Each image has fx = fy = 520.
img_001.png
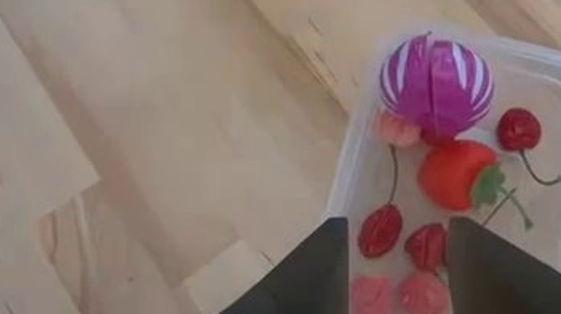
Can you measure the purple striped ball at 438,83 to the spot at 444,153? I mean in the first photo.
5.3 cm

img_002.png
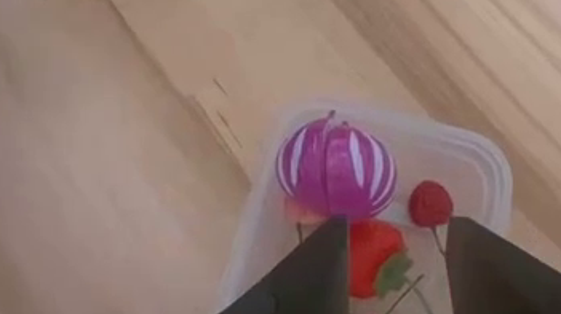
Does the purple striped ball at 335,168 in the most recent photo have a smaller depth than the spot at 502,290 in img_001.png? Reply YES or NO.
NO

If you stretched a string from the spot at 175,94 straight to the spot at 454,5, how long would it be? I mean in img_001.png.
19.0 cm

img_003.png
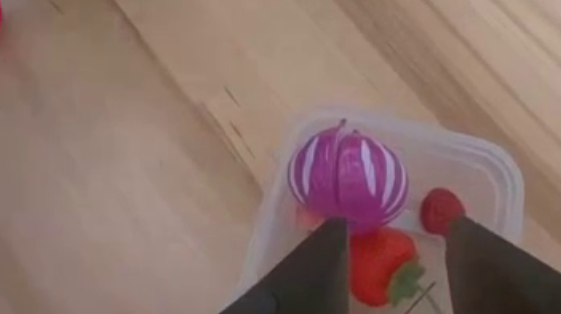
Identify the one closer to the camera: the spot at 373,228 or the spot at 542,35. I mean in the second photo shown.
the spot at 373,228

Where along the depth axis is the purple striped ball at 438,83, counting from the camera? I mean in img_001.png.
23.0 cm

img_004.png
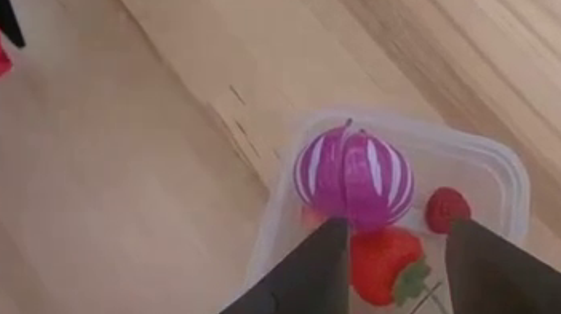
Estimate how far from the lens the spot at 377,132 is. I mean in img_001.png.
31.1 cm

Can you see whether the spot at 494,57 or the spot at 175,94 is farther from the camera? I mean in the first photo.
the spot at 175,94

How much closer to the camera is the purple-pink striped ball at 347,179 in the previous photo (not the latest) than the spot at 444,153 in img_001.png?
4.6 cm

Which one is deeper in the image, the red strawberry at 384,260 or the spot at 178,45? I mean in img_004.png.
the spot at 178,45

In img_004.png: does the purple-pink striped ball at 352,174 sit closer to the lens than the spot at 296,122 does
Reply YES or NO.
YES

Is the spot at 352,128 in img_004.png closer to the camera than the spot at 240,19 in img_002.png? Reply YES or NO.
YES

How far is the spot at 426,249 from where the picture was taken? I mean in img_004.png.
28.8 cm

